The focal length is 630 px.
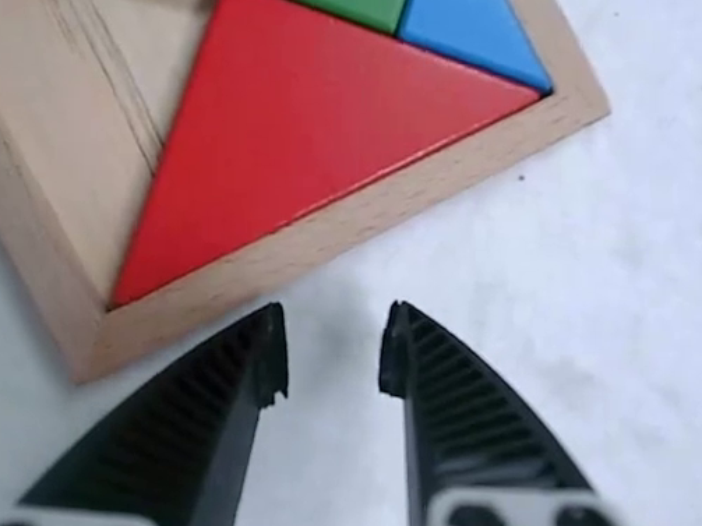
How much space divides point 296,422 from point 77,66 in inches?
3.23

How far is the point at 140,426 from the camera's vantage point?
0.305ft

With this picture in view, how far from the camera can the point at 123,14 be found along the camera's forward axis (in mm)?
119

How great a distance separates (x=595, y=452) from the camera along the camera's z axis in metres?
0.139

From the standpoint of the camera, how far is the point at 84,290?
116 millimetres

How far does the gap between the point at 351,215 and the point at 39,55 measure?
2.63 inches

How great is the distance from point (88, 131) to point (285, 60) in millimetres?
40

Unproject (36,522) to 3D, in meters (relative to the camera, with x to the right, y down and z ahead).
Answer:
(-0.037, 0.031, 0.074)

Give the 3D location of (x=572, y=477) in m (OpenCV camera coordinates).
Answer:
(0.029, 0.028, 0.085)

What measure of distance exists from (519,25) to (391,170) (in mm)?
38

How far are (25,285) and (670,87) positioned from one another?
140 millimetres

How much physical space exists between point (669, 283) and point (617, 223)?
18 mm

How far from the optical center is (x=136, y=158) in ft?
0.392

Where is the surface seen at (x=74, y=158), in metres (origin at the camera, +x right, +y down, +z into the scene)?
(-0.053, -0.020, 0.118)

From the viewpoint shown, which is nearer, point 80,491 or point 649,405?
point 80,491

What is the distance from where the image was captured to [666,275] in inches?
5.50

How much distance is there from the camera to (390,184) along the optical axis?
0.122 meters

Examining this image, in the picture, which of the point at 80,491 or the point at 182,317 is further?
the point at 182,317

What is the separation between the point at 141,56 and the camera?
0.120 metres

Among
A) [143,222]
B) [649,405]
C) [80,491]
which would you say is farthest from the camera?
[649,405]

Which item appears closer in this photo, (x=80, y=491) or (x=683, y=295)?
(x=80, y=491)

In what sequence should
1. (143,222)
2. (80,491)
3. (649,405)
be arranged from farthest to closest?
(649,405) > (143,222) > (80,491)

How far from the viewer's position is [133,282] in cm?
11.6
